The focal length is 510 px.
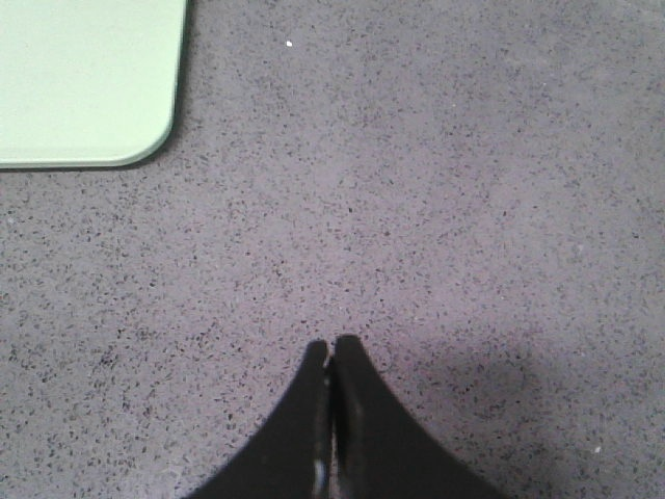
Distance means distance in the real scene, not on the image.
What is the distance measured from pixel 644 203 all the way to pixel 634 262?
0.043 metres

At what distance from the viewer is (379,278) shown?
0.955ft

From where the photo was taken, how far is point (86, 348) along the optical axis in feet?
0.893

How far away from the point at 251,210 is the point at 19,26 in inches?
9.21

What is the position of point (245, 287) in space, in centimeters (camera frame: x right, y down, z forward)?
(-4.7, 2.8, 28.8)

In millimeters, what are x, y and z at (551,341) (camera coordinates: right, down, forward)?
(119, 56, 276)

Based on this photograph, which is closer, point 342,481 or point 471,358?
point 342,481

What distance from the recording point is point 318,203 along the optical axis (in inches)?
12.33

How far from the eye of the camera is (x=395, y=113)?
0.345 m

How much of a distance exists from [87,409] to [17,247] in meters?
0.107

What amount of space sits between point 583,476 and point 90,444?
23.8 cm

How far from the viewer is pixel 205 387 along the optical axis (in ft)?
0.865

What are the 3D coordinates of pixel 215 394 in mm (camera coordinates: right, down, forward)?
(-58, 80, 262)

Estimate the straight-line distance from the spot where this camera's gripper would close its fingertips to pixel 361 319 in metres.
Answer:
0.165

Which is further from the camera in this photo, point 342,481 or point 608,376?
point 608,376

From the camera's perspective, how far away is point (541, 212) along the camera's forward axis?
1.021ft

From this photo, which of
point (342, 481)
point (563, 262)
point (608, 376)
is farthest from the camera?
point (563, 262)

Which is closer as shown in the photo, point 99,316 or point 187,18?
point 99,316

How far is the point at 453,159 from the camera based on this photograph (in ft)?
1.077

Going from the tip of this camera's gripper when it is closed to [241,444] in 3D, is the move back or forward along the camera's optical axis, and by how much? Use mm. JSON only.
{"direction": "forward", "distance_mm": 135}

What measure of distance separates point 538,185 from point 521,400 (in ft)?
0.437

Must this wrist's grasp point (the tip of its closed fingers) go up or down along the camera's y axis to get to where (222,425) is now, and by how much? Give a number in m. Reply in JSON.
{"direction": "down", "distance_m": 0.061}

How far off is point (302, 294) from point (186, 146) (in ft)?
0.419

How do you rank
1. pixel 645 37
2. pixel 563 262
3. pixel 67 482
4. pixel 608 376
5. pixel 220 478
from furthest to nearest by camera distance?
pixel 645 37 → pixel 563 262 → pixel 608 376 → pixel 67 482 → pixel 220 478

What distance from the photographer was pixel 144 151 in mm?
314

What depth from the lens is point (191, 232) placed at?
0.303m

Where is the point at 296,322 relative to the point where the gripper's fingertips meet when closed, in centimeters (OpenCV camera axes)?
(-2.1, 1.5, 16.3)
